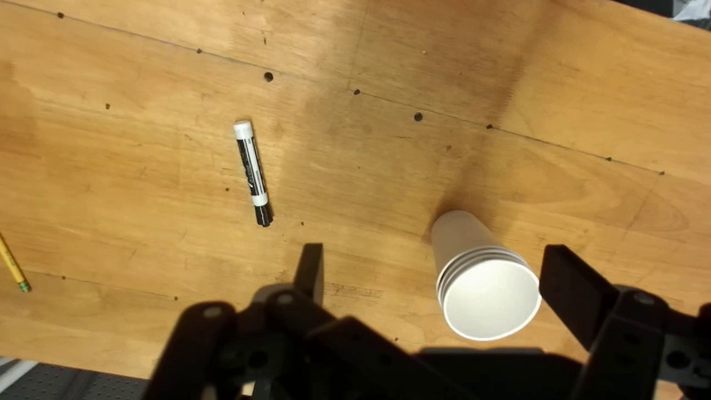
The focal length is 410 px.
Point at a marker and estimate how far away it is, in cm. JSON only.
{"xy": [243, 125], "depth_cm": 41.2}
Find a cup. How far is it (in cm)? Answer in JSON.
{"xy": [487, 281], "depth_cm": 36.1}
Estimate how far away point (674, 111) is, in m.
0.43
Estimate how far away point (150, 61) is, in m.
0.40
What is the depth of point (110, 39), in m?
0.39
